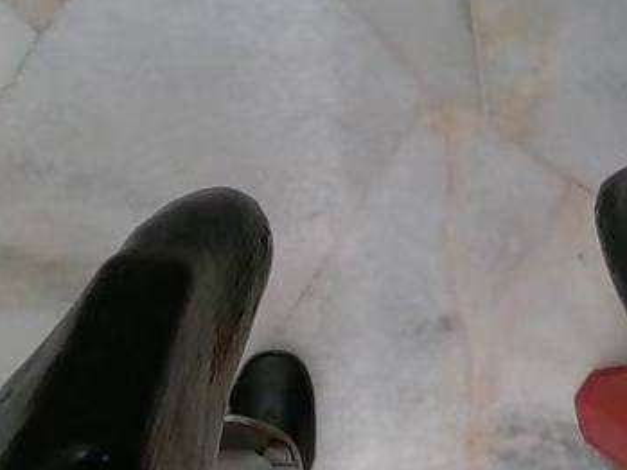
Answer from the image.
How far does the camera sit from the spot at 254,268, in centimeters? 9.8 centimeters
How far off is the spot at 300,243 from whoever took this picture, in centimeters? 65.0 centimeters
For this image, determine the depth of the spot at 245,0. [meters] 0.658 meters
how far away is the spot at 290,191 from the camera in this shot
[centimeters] 65.2 centimeters
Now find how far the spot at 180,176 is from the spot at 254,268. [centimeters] 57.0 centimeters
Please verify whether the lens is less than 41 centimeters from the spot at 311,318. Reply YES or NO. NO
